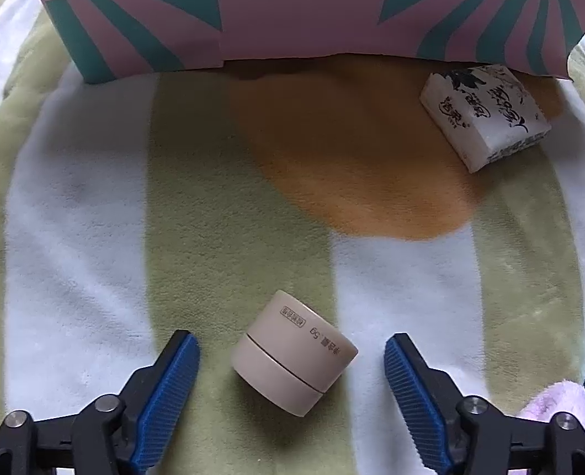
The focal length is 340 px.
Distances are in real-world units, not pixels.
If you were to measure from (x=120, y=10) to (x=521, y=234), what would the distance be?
21.3 cm

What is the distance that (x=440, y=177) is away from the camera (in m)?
0.139

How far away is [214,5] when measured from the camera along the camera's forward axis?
0.408ft

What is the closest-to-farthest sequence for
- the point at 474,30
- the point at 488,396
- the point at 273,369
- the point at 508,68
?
1. the point at 273,369
2. the point at 488,396
3. the point at 474,30
4. the point at 508,68

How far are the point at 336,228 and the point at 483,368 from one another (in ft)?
0.283

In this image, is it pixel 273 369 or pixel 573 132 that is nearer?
pixel 273 369

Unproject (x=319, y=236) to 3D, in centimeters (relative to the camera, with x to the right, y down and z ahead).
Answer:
(1.0, 0.0, 13.0)

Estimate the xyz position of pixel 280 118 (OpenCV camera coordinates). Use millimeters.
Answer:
(-5, -51, 141)

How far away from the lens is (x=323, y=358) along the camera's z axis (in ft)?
0.308

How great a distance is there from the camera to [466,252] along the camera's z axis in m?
0.132

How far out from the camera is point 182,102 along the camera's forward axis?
0.462ft

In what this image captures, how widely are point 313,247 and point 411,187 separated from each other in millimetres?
50

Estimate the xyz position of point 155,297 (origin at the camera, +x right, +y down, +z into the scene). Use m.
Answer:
(-0.050, 0.022, 0.117)

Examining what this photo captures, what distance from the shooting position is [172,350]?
3.78 inches

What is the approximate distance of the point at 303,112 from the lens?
0.143 metres

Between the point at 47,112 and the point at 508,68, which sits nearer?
the point at 47,112

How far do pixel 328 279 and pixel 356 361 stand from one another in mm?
32

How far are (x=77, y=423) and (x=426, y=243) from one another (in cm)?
13.5

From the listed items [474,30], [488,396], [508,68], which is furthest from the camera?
[508,68]

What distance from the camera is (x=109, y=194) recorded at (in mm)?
123

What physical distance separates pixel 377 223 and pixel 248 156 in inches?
2.30

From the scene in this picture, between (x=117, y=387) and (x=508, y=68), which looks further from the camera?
(x=508, y=68)

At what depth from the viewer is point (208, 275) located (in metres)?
0.121
